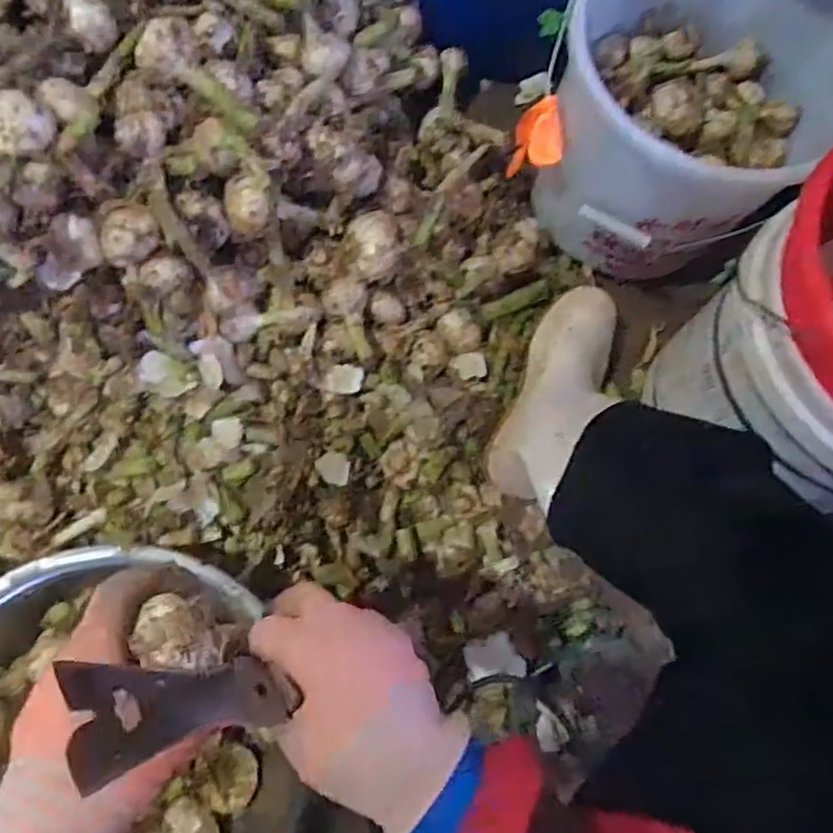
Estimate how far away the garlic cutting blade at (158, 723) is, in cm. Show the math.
Edges: (73, 731), (303, 698)
True size: about 10.7 cm
Apparent size = sqrt((303 - 73)^2 + (731 - 698)^2) = 232 px
Focal length: about 670 px
Distance = focal length * true size / apparent size = 670 * 10.7 / 232 = 30.9 cm
